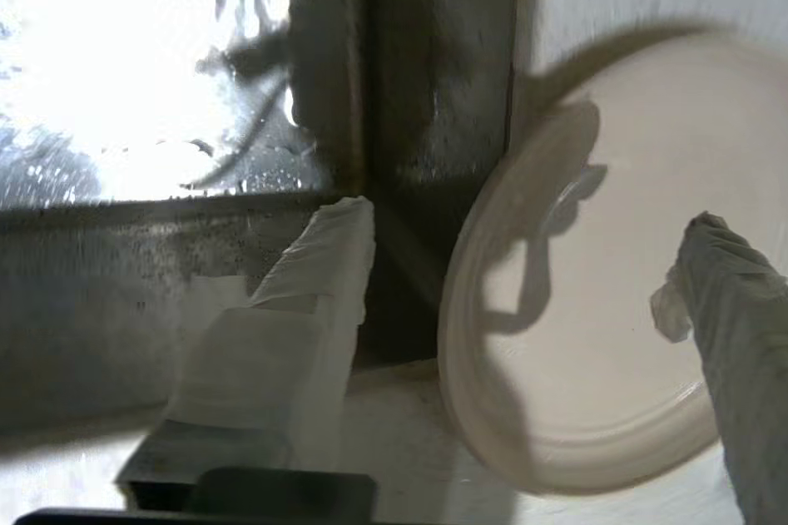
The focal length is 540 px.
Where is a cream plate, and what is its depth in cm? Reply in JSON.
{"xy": [632, 306], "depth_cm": 25.0}
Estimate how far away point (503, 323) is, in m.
0.217
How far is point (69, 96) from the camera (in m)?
0.317
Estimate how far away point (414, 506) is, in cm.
24.3
